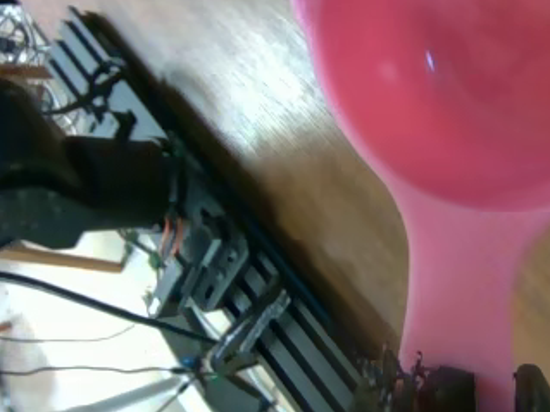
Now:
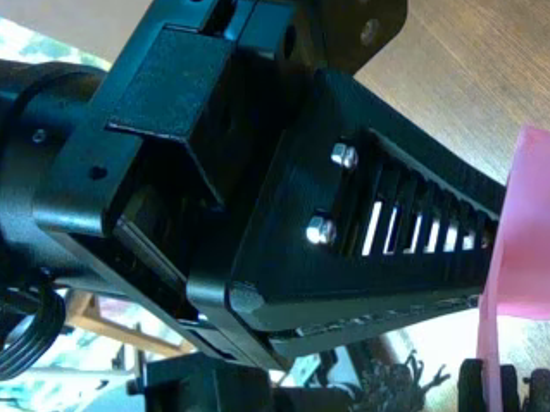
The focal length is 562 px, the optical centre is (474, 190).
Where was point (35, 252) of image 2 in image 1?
moved
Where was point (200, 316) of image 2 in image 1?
moved
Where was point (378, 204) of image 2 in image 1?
out of view
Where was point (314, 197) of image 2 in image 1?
moved
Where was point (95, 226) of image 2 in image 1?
moved
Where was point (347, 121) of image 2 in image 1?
moved
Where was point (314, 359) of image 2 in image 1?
[114, 126]
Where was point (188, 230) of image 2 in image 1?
moved
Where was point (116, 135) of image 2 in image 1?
moved
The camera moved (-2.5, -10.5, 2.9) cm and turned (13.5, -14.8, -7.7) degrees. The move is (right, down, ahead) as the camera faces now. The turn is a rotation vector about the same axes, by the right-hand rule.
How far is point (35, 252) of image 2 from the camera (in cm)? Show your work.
Match in image 1: it moved, so can't triangulate
Estimated depth ≈ 12.9 cm
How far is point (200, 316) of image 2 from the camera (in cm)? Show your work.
Match in image 1: it moved, so can't triangulate
Estimated depth ≈ 13.5 cm
